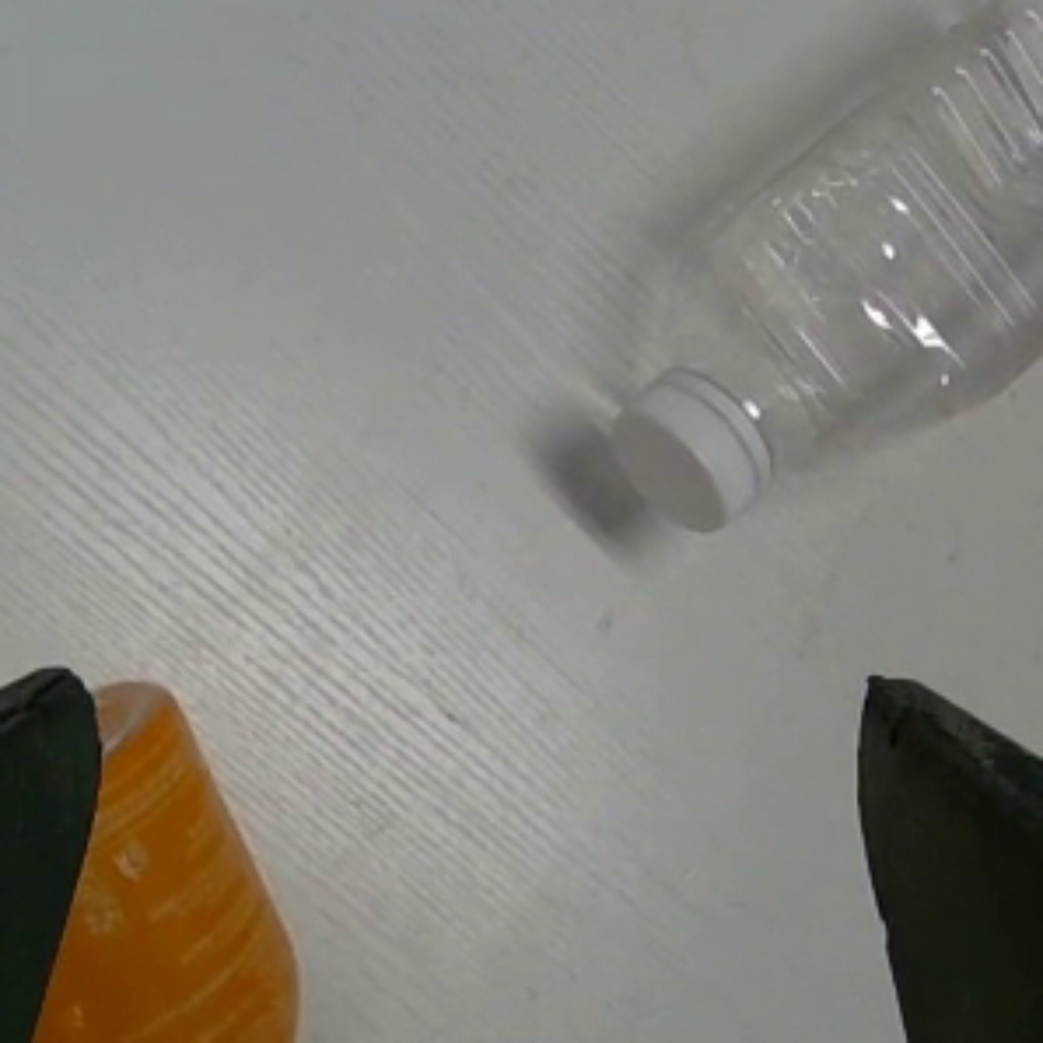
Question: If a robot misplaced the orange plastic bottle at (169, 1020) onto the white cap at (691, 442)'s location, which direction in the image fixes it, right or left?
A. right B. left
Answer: B. left

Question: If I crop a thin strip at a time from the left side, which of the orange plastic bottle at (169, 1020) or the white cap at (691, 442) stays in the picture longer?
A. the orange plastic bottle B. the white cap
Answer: B. the white cap

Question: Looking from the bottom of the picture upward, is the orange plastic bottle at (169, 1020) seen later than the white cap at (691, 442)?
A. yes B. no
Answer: B. no

